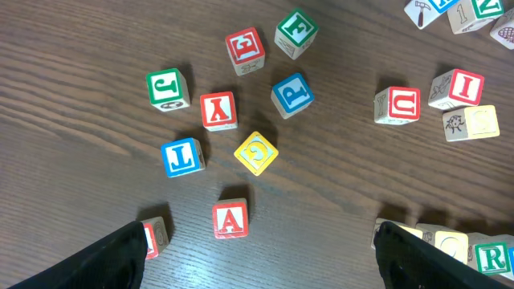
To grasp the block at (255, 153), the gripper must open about 3 cm.
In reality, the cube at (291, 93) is 3 cm wide.
